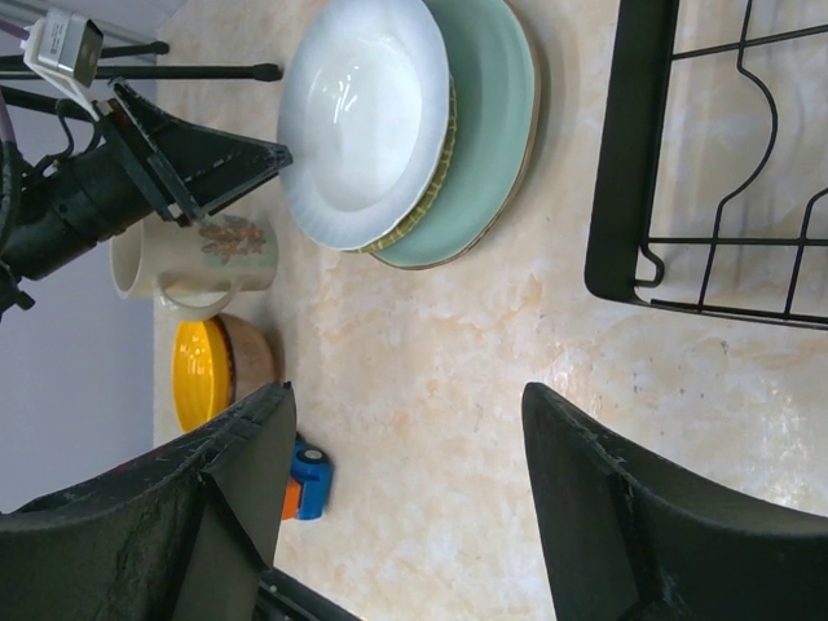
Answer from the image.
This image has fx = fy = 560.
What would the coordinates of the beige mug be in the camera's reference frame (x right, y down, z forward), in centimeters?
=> (-19.8, -5.2, 53.0)
